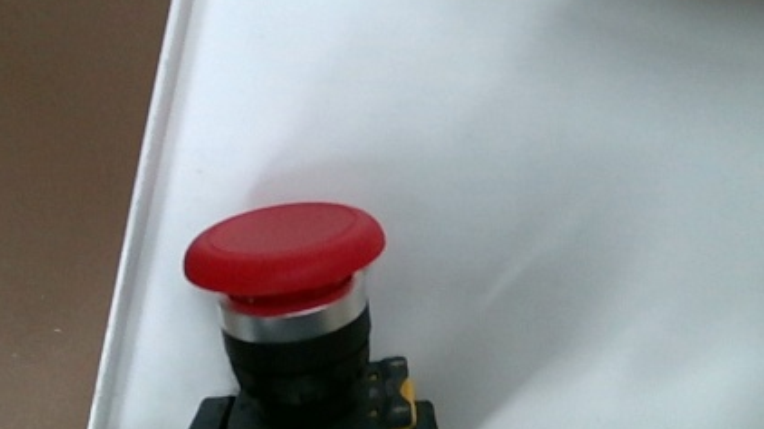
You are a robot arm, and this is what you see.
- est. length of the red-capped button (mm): 38
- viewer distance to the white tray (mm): 147
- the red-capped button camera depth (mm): 129
